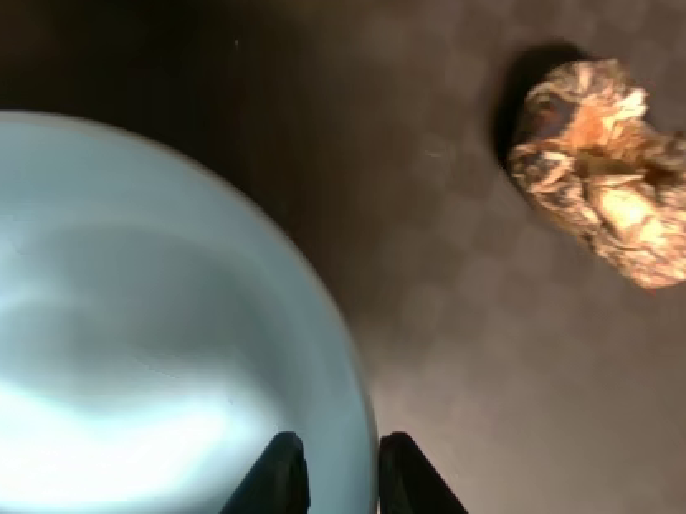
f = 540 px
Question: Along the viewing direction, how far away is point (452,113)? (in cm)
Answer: 14.8 cm

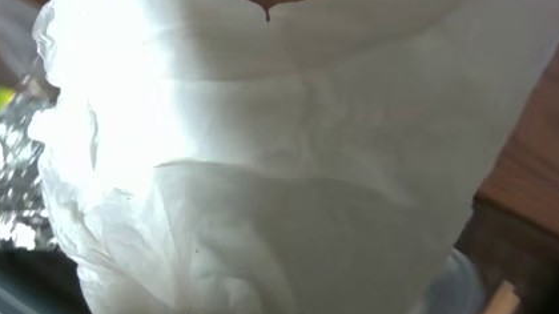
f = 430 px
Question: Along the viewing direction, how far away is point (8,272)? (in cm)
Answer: 25.5 cm

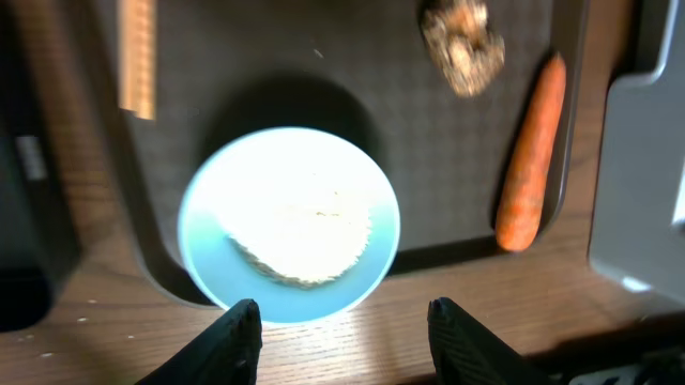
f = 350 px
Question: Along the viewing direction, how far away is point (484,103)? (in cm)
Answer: 23.8 cm

